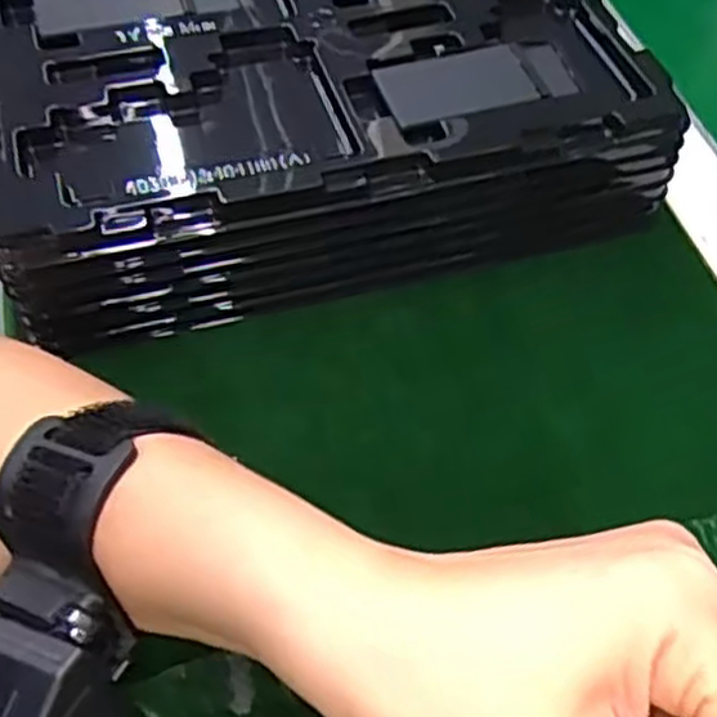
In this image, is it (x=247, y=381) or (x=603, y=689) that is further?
(x=247, y=381)

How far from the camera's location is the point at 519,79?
0.386 meters

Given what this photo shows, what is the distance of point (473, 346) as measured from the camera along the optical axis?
354 mm

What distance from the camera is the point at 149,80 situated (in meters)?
0.359

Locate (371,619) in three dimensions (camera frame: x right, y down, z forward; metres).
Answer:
(0.003, 0.057, 0.195)

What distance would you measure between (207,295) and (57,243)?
0.204 feet

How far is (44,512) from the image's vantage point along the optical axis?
9.18 inches

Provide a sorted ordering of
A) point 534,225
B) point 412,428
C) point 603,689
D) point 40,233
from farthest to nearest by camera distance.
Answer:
1. point 534,225
2. point 412,428
3. point 40,233
4. point 603,689

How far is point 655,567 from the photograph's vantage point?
17.9cm

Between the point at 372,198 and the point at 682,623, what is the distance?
0.206m

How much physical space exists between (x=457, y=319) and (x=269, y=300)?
0.077 metres

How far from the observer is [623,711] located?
0.580 ft

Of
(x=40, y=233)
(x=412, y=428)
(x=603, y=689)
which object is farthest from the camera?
(x=412, y=428)

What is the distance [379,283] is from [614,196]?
0.110 metres

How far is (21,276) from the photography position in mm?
312

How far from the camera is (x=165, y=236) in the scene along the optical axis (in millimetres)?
319

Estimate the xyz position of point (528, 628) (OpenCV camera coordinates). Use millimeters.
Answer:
(35, 55, 182)

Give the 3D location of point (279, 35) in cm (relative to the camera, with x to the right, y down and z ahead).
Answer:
(-3.4, -14.1, 38.4)

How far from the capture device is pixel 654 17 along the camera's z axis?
0.871 meters

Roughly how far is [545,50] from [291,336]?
0.550 feet

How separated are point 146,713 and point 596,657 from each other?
156mm

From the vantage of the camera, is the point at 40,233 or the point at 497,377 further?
the point at 497,377
